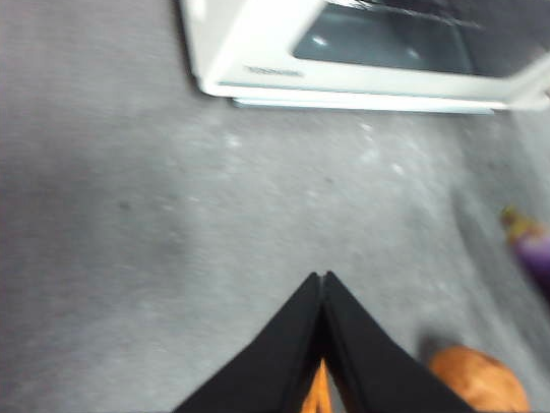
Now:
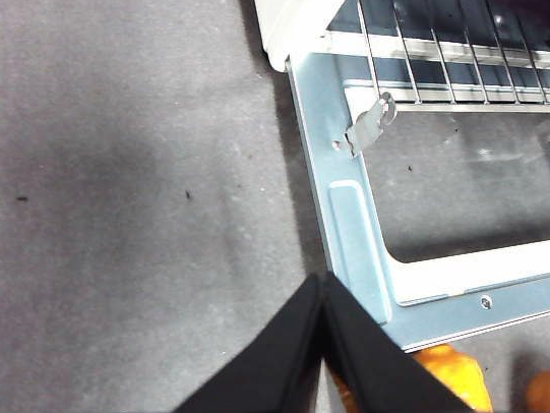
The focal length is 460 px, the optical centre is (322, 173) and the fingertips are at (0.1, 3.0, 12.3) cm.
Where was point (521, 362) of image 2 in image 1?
[423, 343]
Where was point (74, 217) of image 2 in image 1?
[15, 225]
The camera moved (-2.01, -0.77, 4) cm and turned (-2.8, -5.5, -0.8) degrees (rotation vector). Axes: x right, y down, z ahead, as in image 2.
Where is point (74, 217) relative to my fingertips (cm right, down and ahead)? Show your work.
Same point in image 1: (15, 225)
Lens distortion: small
Corrected for the turn = (15, 225) rotated by (2.8, 5.5, 0.8) degrees = (76, 196)
Disparity in y = 196 - 217 = -21 px
Pixels from centre = 196 - 173 = 23 px
Depth = (focal length * move down - pixels from centre * move ahead) / disparity = (460 * (-0.77) - 23 * 4) / (-21) = (-354.2 - 92) / (-21) = -446.2 / (-21) = 21.2 cm
Right of the camera = (x - centre x) * depth / focal length = (74 - 322) * 21.2 / 460 = -11.4 cm
Down from the camera = (y - centre y) * depth / focal length = (217 - 173) * 21.2 / 460 = 2.0 cm
Offset = (right, down, depth) - fingertips = (-11.4, 2.0, 21.2) - (0.1, 3.0, 12.3) = (-11.5, -1.0, 8.9) cm
If I closed now, would that point be between the fingertips? no
